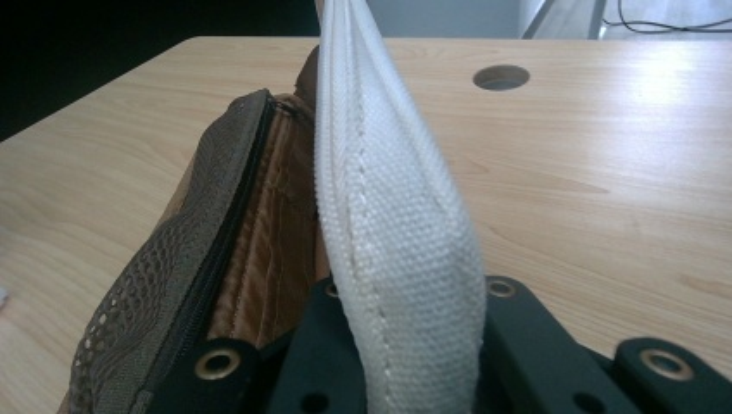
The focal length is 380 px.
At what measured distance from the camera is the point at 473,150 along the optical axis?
277 mm

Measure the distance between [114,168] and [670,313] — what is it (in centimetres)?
44.1

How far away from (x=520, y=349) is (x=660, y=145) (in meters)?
0.256

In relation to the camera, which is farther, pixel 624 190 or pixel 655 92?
pixel 655 92

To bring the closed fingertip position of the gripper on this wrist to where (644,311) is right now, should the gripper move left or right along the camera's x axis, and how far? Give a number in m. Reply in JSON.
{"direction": "right", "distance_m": 0.119}

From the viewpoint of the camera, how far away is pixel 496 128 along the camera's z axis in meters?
0.291

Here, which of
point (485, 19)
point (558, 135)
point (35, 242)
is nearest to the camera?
point (558, 135)

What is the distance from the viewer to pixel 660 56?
0.319 m

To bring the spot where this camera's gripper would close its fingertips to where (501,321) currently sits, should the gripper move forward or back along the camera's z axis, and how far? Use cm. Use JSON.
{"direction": "back", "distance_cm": 4.5}

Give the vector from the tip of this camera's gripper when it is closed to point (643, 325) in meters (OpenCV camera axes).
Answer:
(0.115, 0.047, 0.054)

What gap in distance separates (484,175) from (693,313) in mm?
130

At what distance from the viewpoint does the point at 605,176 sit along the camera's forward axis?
0.233m

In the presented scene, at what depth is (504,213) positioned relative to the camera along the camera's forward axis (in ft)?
0.750

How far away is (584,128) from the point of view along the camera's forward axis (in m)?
0.270

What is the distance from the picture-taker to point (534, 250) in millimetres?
205

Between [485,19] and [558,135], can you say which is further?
[485,19]

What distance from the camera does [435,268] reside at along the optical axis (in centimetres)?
6.6

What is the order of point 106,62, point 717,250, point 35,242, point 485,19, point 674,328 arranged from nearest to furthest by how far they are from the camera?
point 674,328 < point 717,250 < point 35,242 < point 106,62 < point 485,19

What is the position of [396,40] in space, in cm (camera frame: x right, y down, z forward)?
(3.8, -20.3, 45.8)

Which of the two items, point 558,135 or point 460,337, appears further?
point 558,135

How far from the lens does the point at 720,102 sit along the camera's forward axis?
261mm

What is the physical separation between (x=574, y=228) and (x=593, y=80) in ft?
0.571

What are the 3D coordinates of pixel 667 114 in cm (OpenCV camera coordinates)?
(21.4, -6.5, 26.4)

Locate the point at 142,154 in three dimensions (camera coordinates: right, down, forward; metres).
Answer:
(-0.224, -0.052, 0.375)

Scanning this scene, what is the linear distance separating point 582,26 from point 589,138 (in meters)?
1.872

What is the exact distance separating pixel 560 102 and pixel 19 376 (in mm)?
404

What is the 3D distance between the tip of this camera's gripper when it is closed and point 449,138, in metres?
0.198
